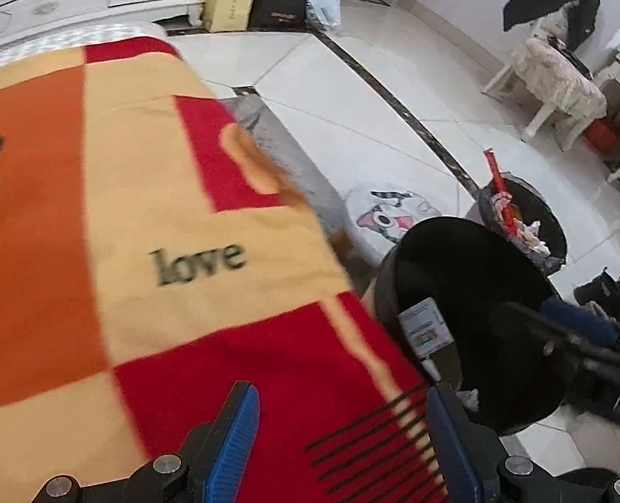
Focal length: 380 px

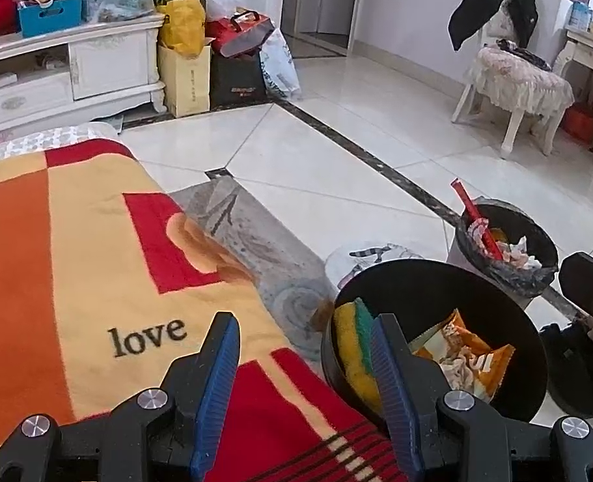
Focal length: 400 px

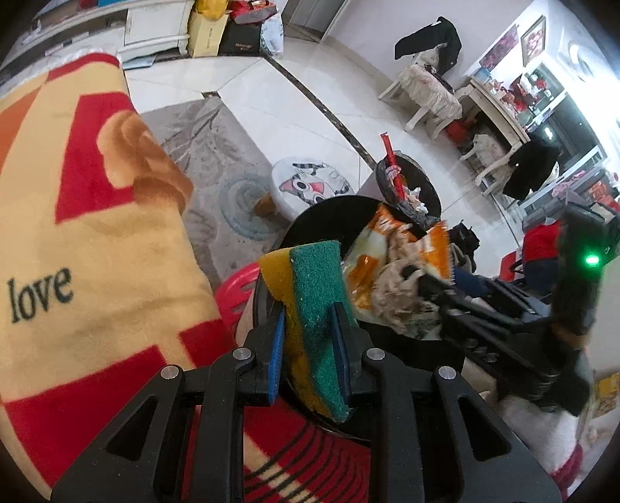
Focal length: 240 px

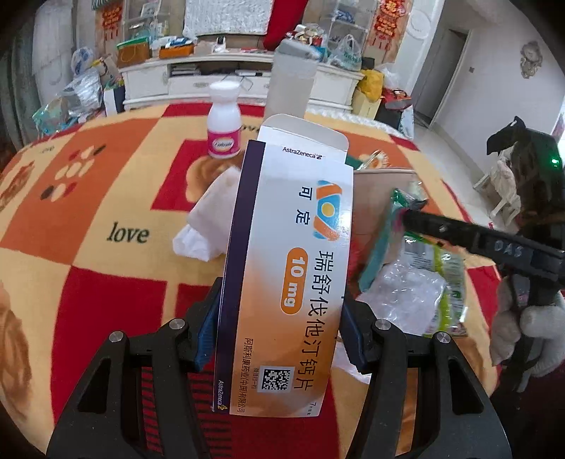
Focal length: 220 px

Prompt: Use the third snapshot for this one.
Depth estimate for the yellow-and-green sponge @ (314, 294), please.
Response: 10.4 cm

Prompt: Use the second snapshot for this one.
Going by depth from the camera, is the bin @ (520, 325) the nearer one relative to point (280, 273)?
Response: yes

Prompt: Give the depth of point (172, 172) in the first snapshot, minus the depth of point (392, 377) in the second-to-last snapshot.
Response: 19.6 cm

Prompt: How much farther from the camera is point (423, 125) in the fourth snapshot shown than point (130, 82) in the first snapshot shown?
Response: 224.1 cm

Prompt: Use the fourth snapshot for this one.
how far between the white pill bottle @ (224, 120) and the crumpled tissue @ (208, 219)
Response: 17.5 cm

